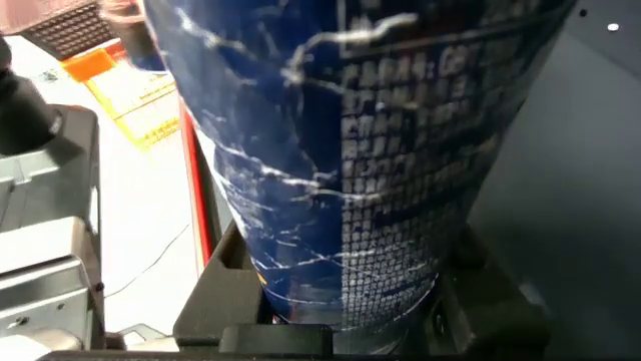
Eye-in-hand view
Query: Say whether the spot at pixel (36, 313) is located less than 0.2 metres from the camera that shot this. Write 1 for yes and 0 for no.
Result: 0
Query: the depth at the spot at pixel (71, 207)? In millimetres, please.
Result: About 394 millimetres.
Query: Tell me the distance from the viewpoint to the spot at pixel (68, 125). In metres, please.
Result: About 0.458 metres.
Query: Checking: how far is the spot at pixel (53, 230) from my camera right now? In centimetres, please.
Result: About 36.5 centimetres.
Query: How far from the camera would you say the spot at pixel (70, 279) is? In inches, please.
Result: About 13.9 inches.
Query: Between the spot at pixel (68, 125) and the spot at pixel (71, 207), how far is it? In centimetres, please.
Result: About 13.7 centimetres.
